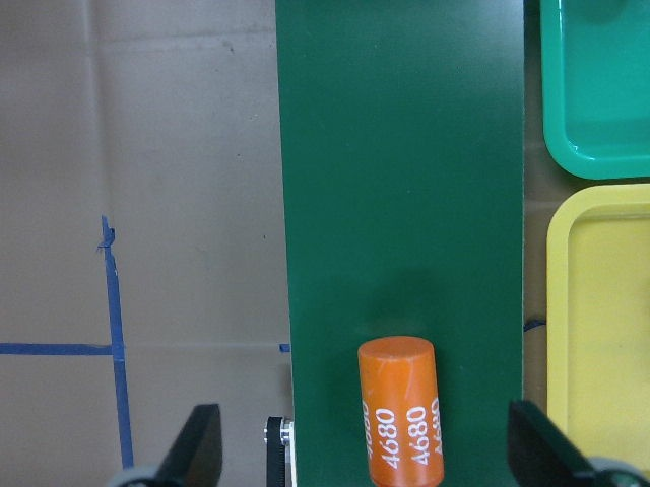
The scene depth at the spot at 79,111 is 378 millimeters.
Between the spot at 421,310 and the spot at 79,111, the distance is 311 millimeters.
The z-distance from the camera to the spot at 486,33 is 279 millimeters.
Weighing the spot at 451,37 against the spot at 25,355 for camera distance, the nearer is the spot at 451,37.
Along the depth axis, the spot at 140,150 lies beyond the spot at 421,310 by 78 millimeters.
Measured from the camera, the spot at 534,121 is 348 millimeters away.
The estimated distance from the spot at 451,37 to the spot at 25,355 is 422 millimeters.
